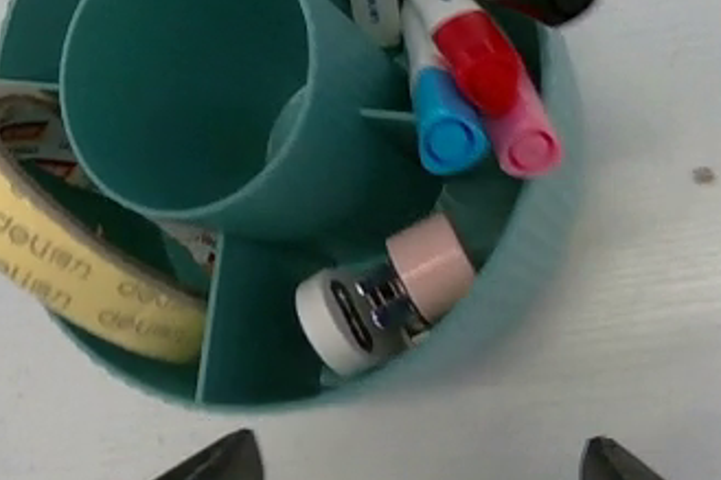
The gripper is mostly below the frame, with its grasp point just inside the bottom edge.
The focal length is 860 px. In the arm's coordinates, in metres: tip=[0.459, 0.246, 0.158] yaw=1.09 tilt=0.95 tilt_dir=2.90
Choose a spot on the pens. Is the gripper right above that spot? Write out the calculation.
Pens: at (456, 44)
Spot straight below the gripper: (567, 426)
Gap right in the image ≈ -0.001 m
Gap up in the image ≈ 0.082 m
Image right, in the arm's axes = (cos(yaw), sin(yaw)) = (cos(1.09), sin(1.09)) = (0.462, 0.887)
Image up, in the arm's axes = (-sin(yaw), cos(yaw)) = (-0.887, 0.462)
Move = gap right · image right + gap up · image up = -0.001 · (0.462, 0.887) + 0.082 · (-0.887, 0.462) = (-0.073, 0.037) m
Target = tip + move = (0.459, 0.246) + (-0.073, 0.037) = (0.386, 0.283) m
Length of the move = √((-0.073)² + 0.037²) = 0.082 m
Lined up (within 0.02 m)? 0.082 ≥ 0.02, so no
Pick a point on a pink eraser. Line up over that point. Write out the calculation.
Pink eraser: at (432, 264)
Spot straight below the gripper: (567, 426)
Gap right in the image ≈ -0.013 m
Gap up in the image ≈ 0.040 m
Image right, in the arm's axes = (cos(yaw), sin(yaw)) = (cos(1.09), sin(1.09)) = (0.462, 0.887)
Image up, in the arm's axes = (-sin(yaw), cos(yaw)) = (-0.887, 0.462)
Move = gap right · image right + gap up · image up = -0.013 · (0.462, 0.887) + 0.040 · (-0.887, 0.462) = (-0.041, 0.007) m
Target = tip + move = (0.459, 0.246) + (-0.041, 0.007) = (0.418, 0.253) m
Length of the move = √((-0.041)² + 0.007²) = 0.042 m
Lined up before moving (within 0.02 m)? 0.042 ≥ 0.02, so no
